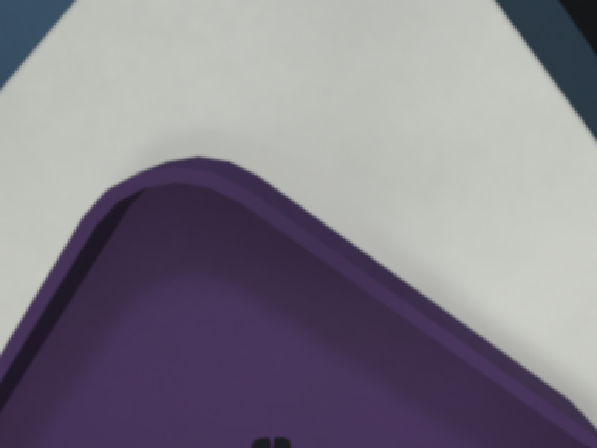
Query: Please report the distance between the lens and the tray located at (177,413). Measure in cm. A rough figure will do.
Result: Approximately 22 cm.
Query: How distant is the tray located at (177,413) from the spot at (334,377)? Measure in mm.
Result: Approximately 74 mm.
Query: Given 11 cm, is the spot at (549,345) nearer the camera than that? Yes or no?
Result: No.
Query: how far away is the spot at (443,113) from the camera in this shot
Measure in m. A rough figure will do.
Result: Approximately 0.20 m.
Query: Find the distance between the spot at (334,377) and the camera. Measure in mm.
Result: Approximately 219 mm.
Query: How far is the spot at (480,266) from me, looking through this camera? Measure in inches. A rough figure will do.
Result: Approximately 8 in.
